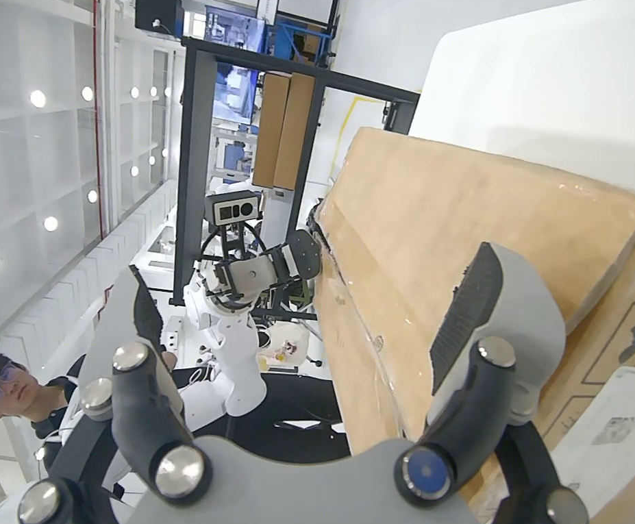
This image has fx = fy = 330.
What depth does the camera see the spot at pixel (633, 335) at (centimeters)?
10 centimeters.
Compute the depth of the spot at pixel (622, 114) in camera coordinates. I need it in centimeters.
23 centimeters.
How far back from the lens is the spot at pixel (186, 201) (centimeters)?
91 centimeters.
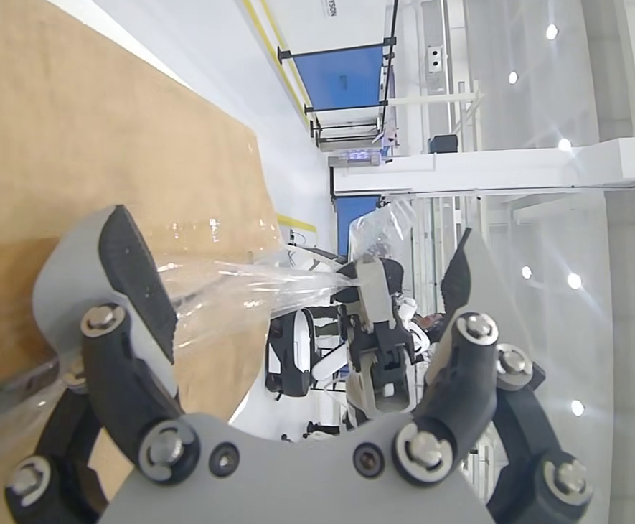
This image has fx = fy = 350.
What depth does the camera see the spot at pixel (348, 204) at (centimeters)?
678 centimeters.
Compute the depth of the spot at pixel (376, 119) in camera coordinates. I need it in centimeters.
479 centimeters.
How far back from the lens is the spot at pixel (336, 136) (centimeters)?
535 centimeters.
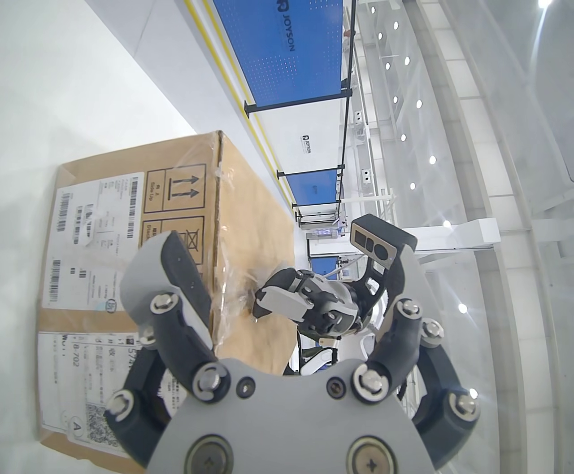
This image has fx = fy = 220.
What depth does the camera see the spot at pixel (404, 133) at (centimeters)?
755 centimeters.
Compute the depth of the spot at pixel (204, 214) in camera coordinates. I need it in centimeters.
15 centimeters.
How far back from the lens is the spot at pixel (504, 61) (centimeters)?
450 centimeters.
